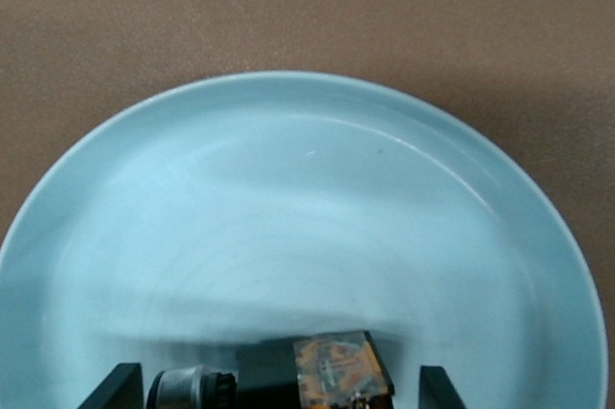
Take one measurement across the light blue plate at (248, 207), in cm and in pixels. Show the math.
Actual size ~ 17.0 cm
Opposite edges: (11, 228), (602, 332)
Size in the image = sqrt((602 - 11)**2 + (332 - 228)**2) = 600 px
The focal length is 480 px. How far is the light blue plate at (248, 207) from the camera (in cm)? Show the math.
Depth = focal length * actual size / size in the image = 480 * 17.0 / 600 = 13.6 cm
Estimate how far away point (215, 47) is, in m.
0.140
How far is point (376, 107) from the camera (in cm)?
12.7
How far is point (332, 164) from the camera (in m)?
0.138
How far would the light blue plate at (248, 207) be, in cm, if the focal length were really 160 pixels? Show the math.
Depth = focal length * actual size / size in the image = 160 * 17.0 / 600 = 4.5 cm
